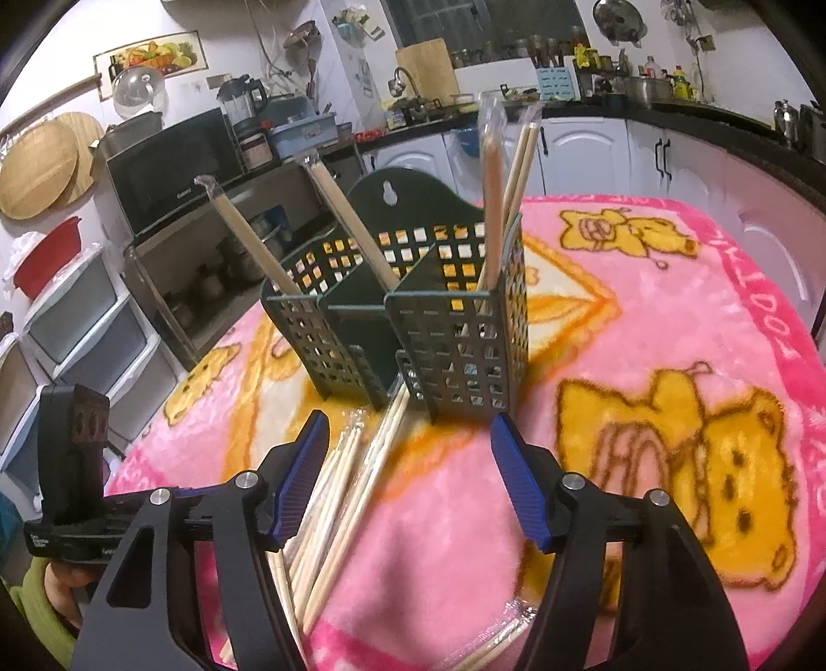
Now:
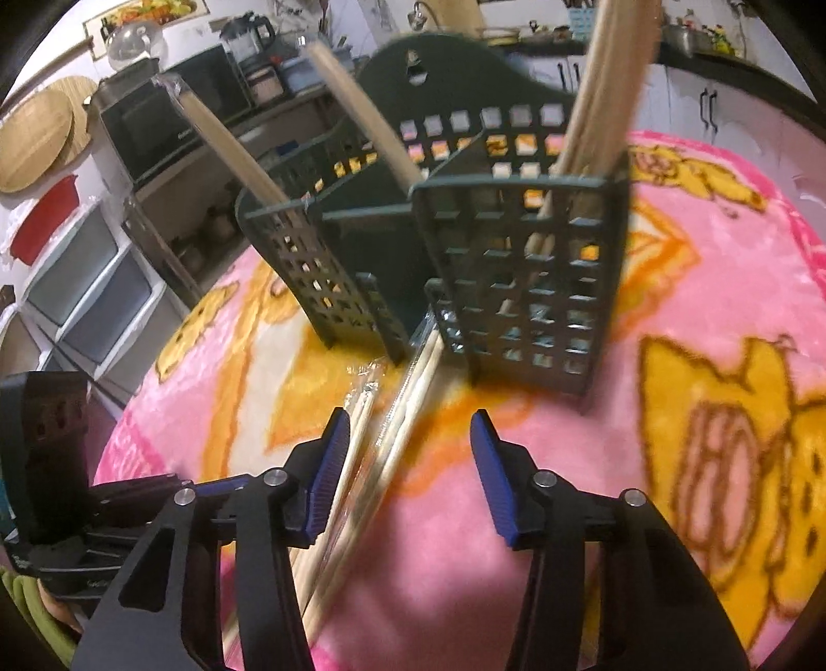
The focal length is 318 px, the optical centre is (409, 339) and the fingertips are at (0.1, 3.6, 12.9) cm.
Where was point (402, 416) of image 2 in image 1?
[381, 445]
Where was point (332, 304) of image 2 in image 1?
[329, 366]
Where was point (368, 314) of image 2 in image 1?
[357, 373]
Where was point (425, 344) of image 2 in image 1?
[397, 394]
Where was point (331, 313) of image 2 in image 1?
[328, 373]
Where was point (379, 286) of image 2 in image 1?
[365, 354]
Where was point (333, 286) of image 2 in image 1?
[330, 353]
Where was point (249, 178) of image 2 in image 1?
[269, 269]
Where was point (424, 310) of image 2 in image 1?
[396, 371]
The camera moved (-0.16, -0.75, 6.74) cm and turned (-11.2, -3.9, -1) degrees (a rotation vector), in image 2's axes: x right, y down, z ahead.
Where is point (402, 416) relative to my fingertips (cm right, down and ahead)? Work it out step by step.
In image 1: (381, 445)
Lens distortion: too large to triangulate
Estimated depth ≈ 14.0 cm
Right of the camera = (x - centre x) · depth / focal length = (402 - 409) · 14.0 / 318 = -0.3 cm
Down from the camera = (y - centre y) · depth / focal length = (416 - 339) · 14.0 / 318 = 3.4 cm
From the fingertips = (right, down, depth) - fingertips = (-0.3, 3.4, 14.0) - (0.1, 3.6, 12.9) = (-0.4, -0.2, 1.1) cm
Is that point where the fingertips would close? maybe
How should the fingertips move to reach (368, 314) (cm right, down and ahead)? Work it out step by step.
In image 1: (357, 373)
Lens distortion: too large to triangulate
Estimated depth ≈ 16.3 cm
Right of the camera = (x - centre x) · depth / focal length = (368 - 409) · 16.3 / 318 = -2.1 cm
Down from the camera = (y - centre y) · depth / focal length = (314 - 339) · 16.3 / 318 = -1.3 cm
From the fingertips = (right, down, depth) - fingertips = (-2.1, -1.3, 16.3) - (0.1, 3.6, 12.9) = (-2.2, -4.9, 3.4) cm
Is that point where the fingertips would close? no
